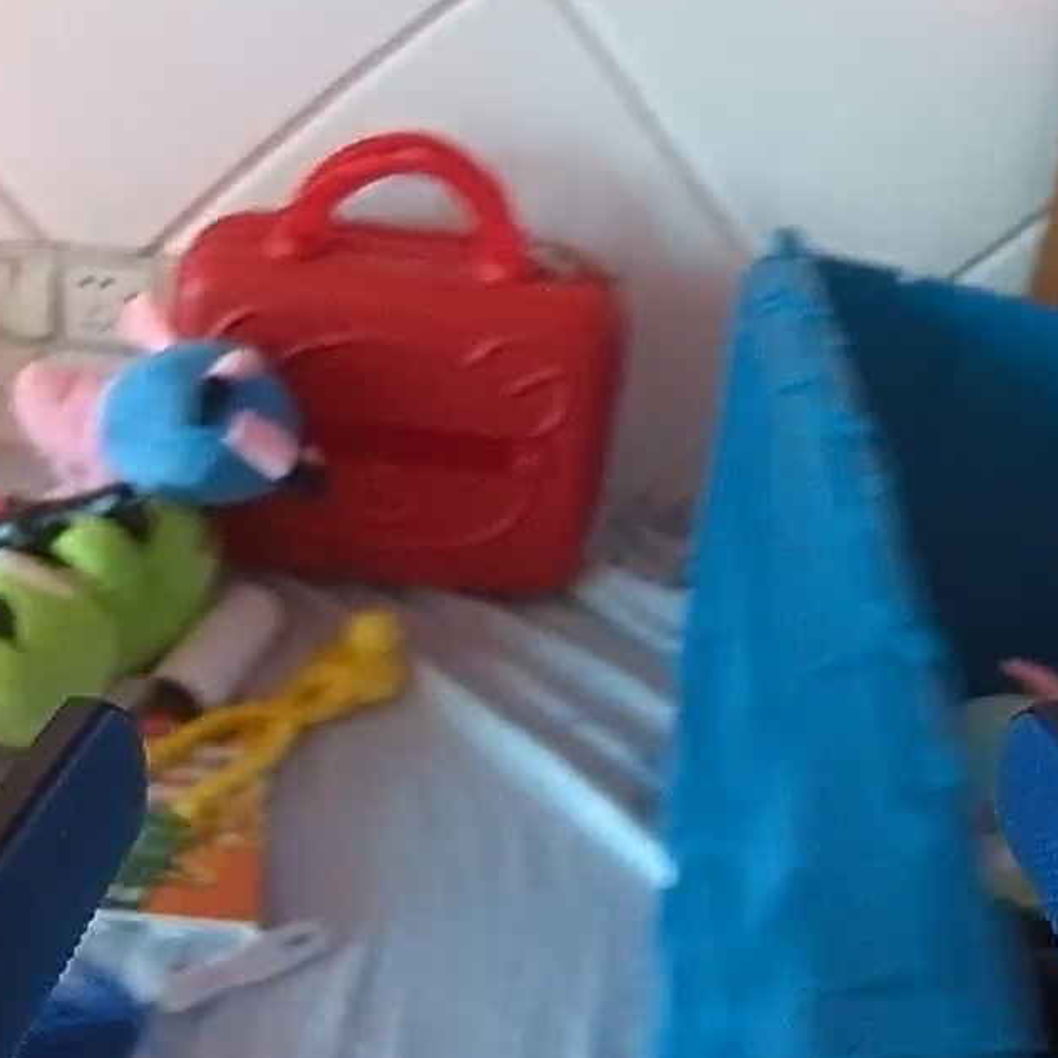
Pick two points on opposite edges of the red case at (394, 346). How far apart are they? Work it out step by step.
Real span ~ 29.1 cm
Edge pixels: (371, 582), (416, 132)
Span in pixels = sqrt((416 - 371)**2 + (582 - 132)**2) = 452 px
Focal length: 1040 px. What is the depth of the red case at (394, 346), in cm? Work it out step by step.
Distance from the camera = focal length * real span / span in pixels = 1040 * 29.1 / 452 = 67.0 cm
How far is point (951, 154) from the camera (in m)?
0.766
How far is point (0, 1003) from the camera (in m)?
0.070
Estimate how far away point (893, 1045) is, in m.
0.137
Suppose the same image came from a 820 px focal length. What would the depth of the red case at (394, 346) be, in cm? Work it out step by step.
Distance from the camera = focal length * real span / span in pixels = 820 * 29.1 / 452 = 52.8 cm
